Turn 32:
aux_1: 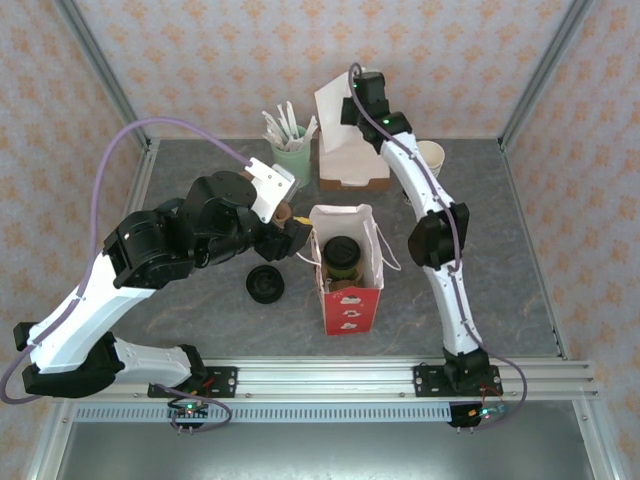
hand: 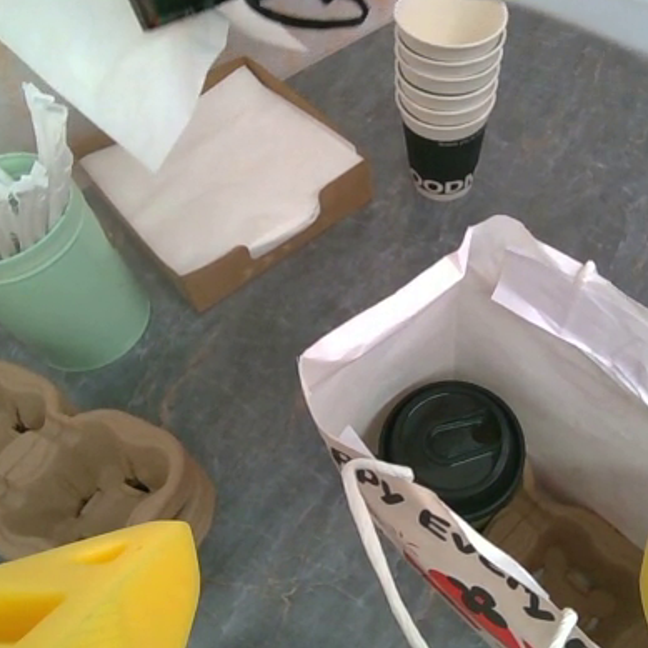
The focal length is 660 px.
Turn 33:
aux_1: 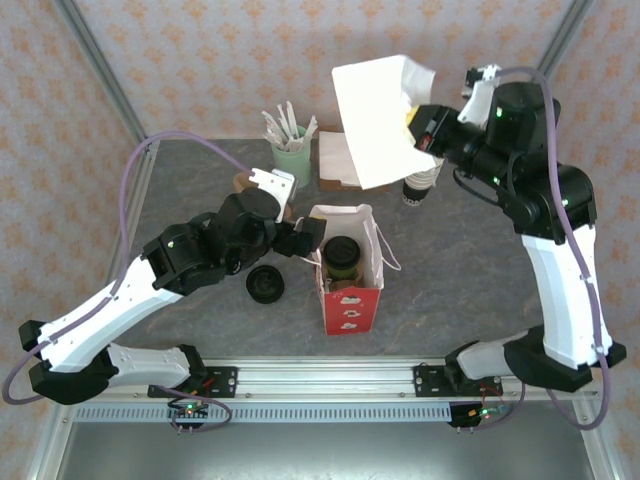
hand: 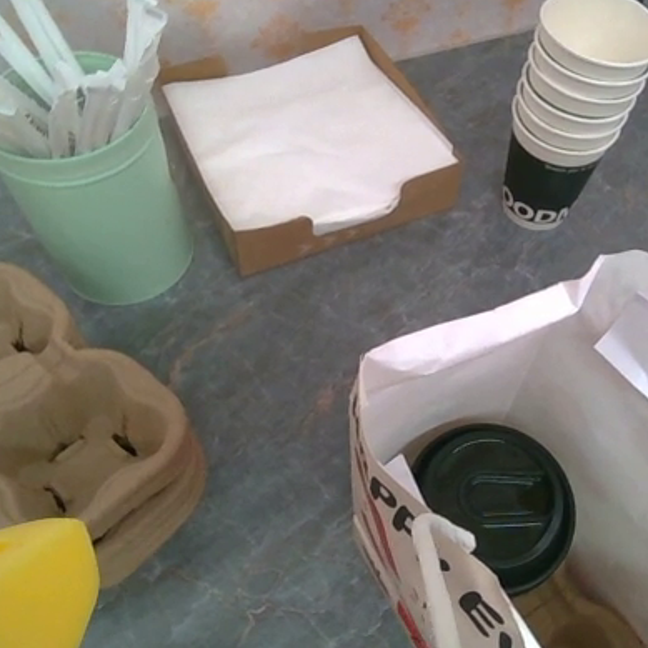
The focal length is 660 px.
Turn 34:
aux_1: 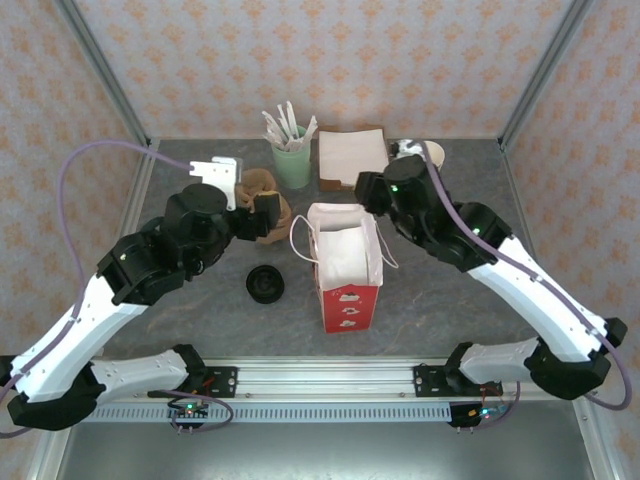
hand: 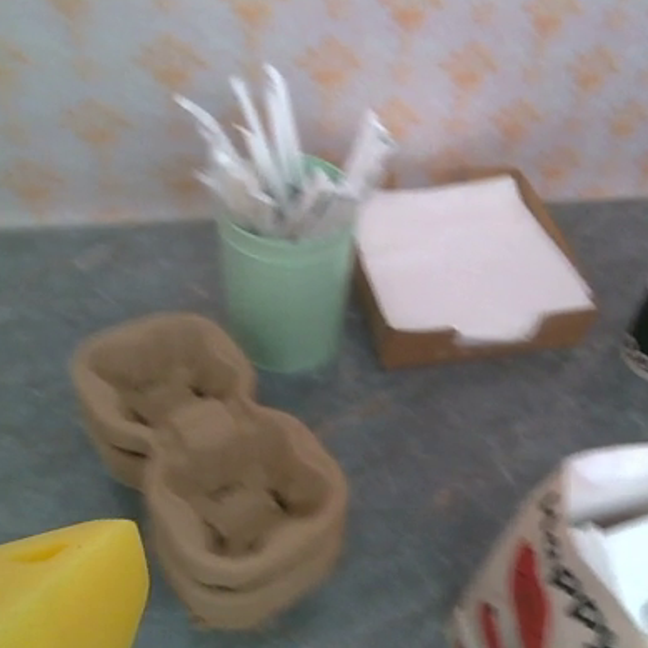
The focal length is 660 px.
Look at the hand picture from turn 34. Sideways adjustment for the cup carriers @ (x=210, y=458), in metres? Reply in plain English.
The arm's lateral step to align the jaws with the cup carriers @ (x=210, y=458) is 0.130 meters to the left.
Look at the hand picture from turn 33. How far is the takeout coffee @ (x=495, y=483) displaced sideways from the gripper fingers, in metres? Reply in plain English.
With respect to the gripper tips, the lateral displacement of the takeout coffee @ (x=495, y=483) is 0.039 meters to the right.
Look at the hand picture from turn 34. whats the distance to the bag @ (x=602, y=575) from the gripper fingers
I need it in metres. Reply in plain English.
The separation between the fingertips and the bag @ (x=602, y=575) measures 0.166 meters.
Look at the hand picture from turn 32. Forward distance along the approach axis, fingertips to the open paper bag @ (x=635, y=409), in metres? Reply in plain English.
The remaining forward travel before the fingers are even with the open paper bag @ (x=635, y=409) is 0.203 meters.
